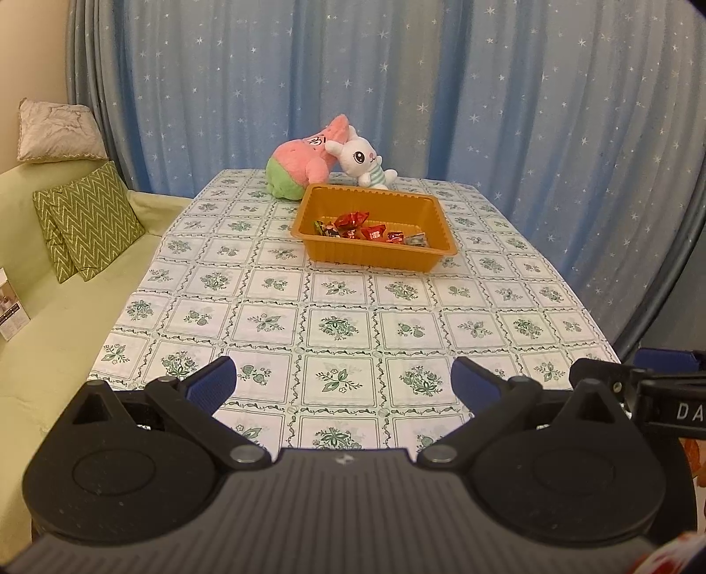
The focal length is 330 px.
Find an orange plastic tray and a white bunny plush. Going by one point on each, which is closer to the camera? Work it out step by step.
Orange plastic tray: at (422, 258), depth ≈ 53.3 cm
White bunny plush: at (364, 160), depth ≈ 72.9 cm
Compare the depths: 53.3 < 72.9
Answer: orange plastic tray
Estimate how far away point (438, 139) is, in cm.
95.9
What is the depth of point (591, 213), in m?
0.918
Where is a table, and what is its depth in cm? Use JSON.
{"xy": [336, 317], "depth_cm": 45.9}
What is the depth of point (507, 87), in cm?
77.0
